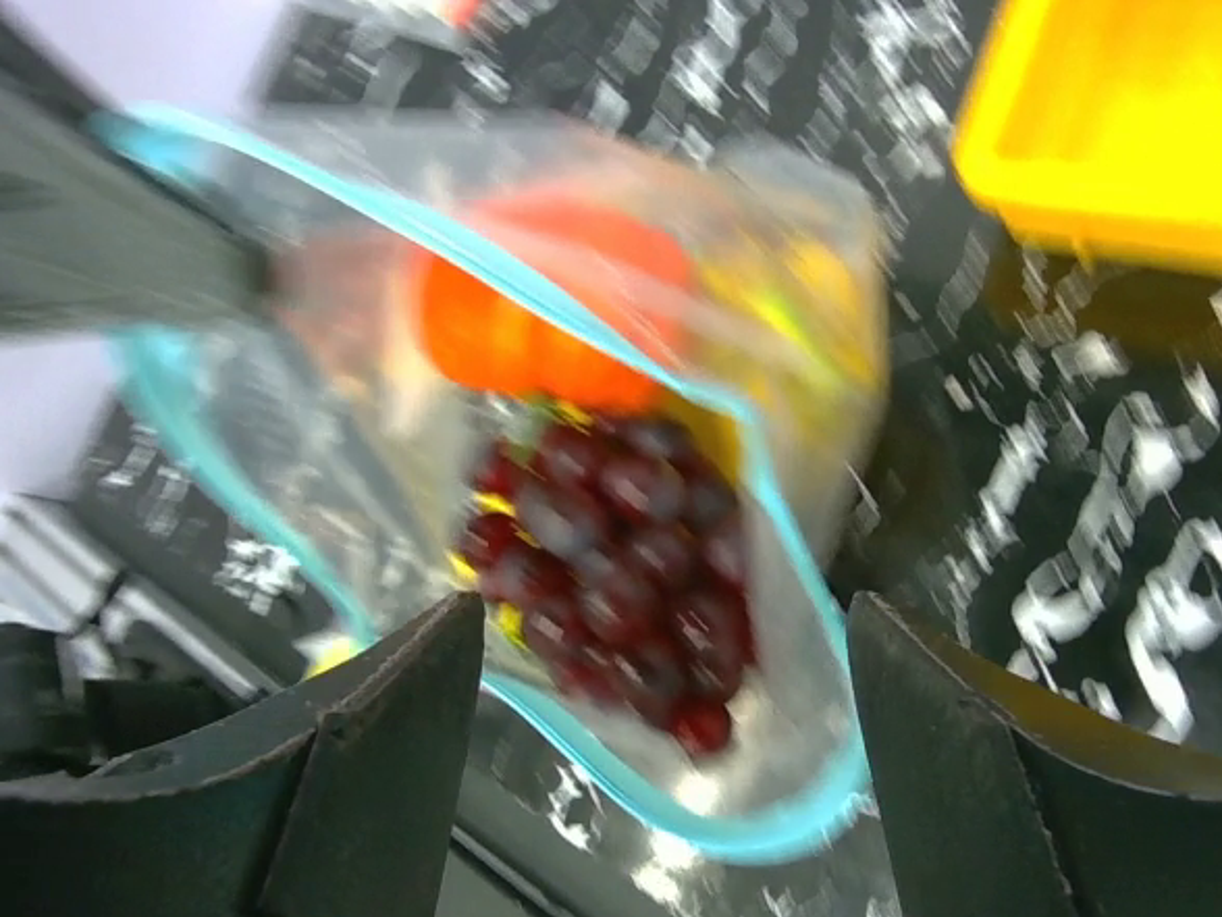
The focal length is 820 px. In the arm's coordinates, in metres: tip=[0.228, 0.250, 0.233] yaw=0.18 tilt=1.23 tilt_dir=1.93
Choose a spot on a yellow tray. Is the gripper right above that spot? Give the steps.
Yellow tray: at (1133, 129)
Spot straight below the gripper: (900, 699)
Error right in the image ≈ 0.121 m
Error up in the image ≈ 0.227 m
Image right, in the arm's axes = (cos(yaw), sin(yaw)) = (cos(0.18), sin(0.18)) = (0.984, 0.179)
Image up, in the arm's axes = (-sin(yaw), cos(yaw)) = (-0.179, 0.984)
Move = error right × image right + error up × image up = 0.121 × (0.984, 0.179) + 0.227 × (-0.179, 0.984) = (0.078, 0.245) m
Target = tip + move = (0.228, 0.250) + (0.078, 0.245) = (0.306, 0.495) m
Distance to move = √(0.078² + 0.245²) = 0.257 m
Lined up (within 0.02 m)? 0.257 ≥ 0.02, so no
